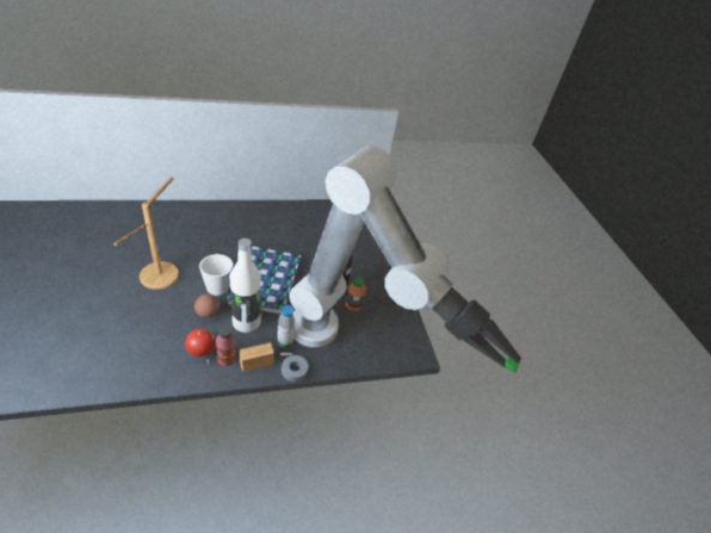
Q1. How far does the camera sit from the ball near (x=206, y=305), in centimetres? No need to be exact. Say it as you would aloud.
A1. One hundred thirty-four centimetres.

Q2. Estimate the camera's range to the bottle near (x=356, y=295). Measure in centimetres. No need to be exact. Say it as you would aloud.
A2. One hundred forty-two centimetres.

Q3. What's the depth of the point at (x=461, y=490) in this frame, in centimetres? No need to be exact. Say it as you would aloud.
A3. Two hundred four centimetres.

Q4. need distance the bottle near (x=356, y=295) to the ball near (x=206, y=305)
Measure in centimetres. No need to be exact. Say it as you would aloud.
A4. Forty-two centimetres.

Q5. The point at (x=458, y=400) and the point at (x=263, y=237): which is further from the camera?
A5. The point at (x=458, y=400).

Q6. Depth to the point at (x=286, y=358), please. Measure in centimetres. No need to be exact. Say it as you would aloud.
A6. One hundred thirty centimetres.

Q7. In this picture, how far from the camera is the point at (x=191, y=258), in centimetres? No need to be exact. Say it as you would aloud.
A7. One hundred fifty-four centimetres.

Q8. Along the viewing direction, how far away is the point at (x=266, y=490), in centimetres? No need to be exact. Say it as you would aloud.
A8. One hundred ninety-five centimetres.

